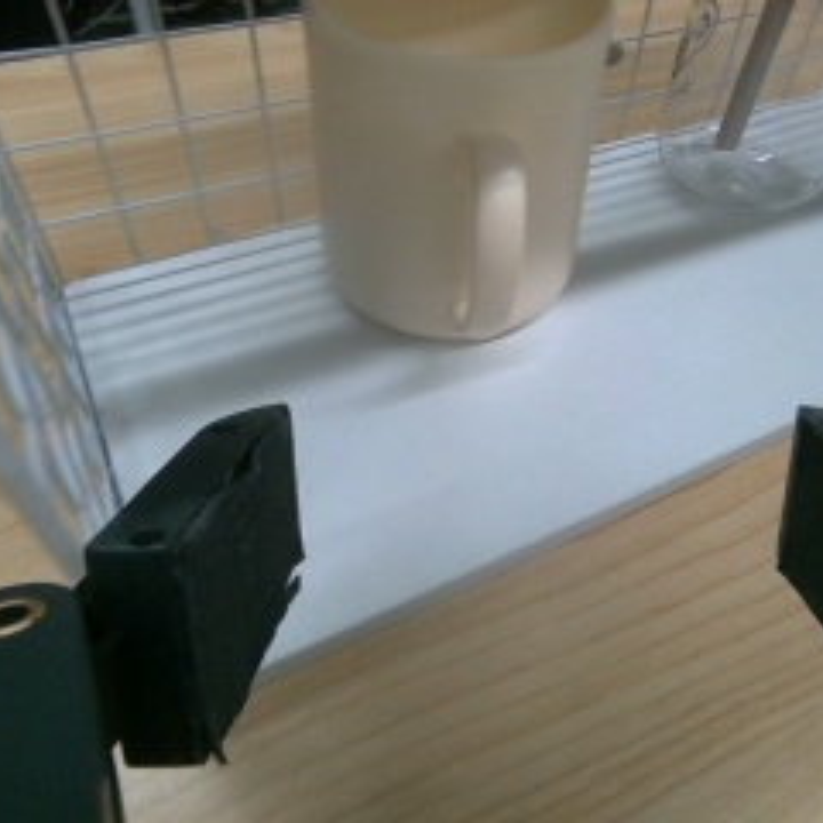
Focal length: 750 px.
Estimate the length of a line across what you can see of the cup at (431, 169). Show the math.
Physical size ≈ 7.3 cm
Edges: (320, 169), (584, 169)
Size in pixels = 584 - 320 = 264 px
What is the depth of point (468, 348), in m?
0.236
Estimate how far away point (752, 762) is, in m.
0.176
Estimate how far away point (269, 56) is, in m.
0.384
